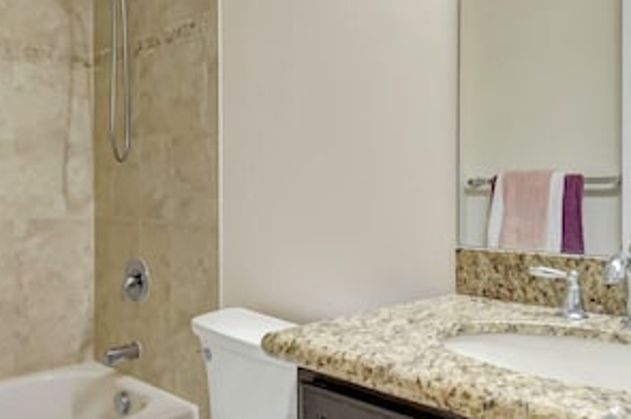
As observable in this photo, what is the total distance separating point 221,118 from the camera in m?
1.81

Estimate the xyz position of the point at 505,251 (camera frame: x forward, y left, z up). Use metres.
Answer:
(1.21, -0.35, -0.07)

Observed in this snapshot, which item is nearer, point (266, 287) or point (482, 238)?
point (482, 238)

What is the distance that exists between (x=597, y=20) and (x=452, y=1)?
0.91ft

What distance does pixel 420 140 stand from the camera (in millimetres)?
1336

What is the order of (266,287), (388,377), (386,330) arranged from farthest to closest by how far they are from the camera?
1. (266,287)
2. (386,330)
3. (388,377)

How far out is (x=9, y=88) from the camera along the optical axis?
6.92 feet

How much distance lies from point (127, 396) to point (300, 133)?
3.60 ft

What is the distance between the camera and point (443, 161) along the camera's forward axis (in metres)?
1.30

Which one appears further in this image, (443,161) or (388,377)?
(443,161)

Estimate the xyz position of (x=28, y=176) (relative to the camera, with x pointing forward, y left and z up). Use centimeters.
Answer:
(219, 105, 12)

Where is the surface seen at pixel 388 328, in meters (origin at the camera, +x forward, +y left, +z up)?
(0.97, -0.10, -0.18)

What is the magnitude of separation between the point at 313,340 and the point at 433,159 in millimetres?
581

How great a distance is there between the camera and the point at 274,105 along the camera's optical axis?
5.41ft

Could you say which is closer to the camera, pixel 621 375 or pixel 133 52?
pixel 621 375

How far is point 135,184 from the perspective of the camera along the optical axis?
215cm

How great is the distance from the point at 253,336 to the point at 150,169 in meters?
0.86

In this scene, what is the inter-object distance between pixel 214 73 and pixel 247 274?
0.60m

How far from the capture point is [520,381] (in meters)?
0.71

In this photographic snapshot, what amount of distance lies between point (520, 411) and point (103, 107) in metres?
2.03

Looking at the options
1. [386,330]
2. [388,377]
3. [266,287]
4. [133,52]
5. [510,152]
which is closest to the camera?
[388,377]

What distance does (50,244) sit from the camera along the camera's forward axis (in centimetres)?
225

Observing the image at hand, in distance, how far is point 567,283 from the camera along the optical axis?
1103 mm
